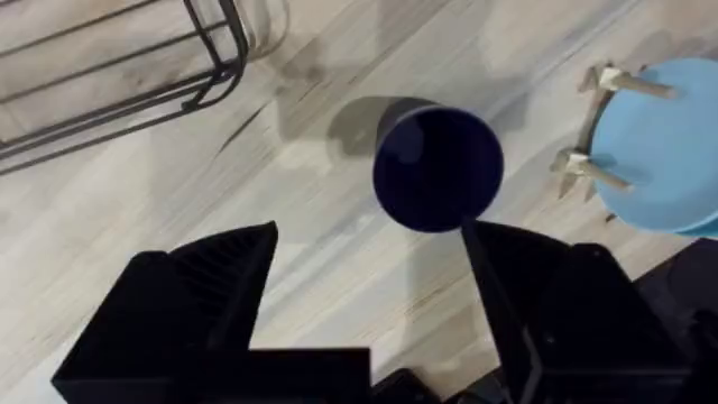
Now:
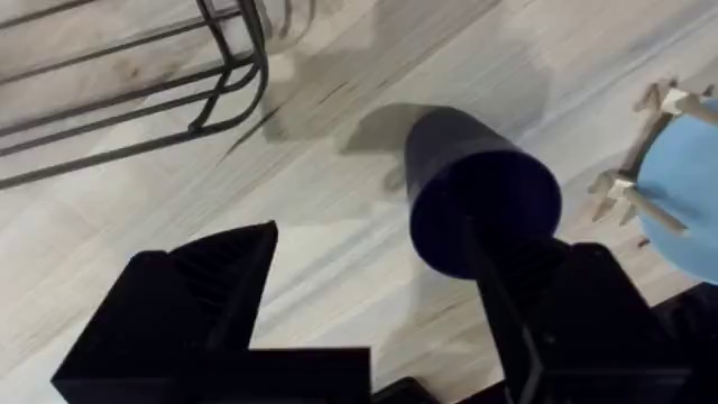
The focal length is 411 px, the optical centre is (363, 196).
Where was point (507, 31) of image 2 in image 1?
[456, 28]
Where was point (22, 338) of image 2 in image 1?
[36, 341]
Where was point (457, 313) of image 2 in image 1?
[444, 298]
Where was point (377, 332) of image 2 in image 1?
[369, 322]
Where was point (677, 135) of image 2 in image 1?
[619, 108]
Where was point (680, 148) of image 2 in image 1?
[621, 119]
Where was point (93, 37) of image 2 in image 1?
[104, 53]
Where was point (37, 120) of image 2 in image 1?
[56, 128]
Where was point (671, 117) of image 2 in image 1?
[612, 94]
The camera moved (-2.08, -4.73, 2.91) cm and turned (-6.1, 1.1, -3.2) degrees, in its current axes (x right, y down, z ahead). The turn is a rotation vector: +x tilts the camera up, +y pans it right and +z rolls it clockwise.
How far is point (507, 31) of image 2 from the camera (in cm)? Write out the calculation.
Same point in image 1: (456, 28)
Lens distortion: small
Without the rotation = (456, 28) rotated by (6.1, -1.1, 3.2) degrees = (463, -19)
Parallax in y = -19 - 31 = -50 px
Pixels from centre = -19 - 196 = -215 px
Depth = (focal length * move down - pixels from centre * move ahead) / parallax = (411 * (-4.73) - (-215) * 2.91) / (-50) = (-1944.03 - (-625.65)) / (-50) = -1318.38 / (-50) = 26.4 cm
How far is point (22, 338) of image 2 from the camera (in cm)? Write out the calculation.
Same point in image 1: (36, 341)
Lens distortion: small
Without the rotation = (36, 341) rotated by (6.1, -1.1, 3.2) degrees = (26, 277)
Parallax in y = 277 - 338 = -61 px
Pixels from centre = 277 - 196 = 81 px
Depth = (focal length * move down - pixels from centre * move ahead) / parallax = (411 * (-4.73) - 81 * 2.91) / (-61) = (-1944.03 - 235.71) / (-61) = -2179.74 / (-61) = 35.7 cm
